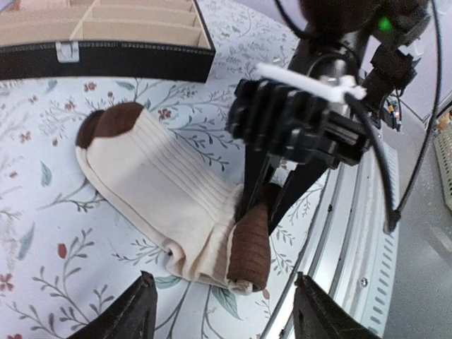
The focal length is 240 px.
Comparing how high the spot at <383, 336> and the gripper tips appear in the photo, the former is lower.
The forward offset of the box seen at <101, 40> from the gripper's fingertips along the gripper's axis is 184 millimetres.
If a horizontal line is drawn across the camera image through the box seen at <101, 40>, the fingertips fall below it.
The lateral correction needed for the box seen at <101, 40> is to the left.
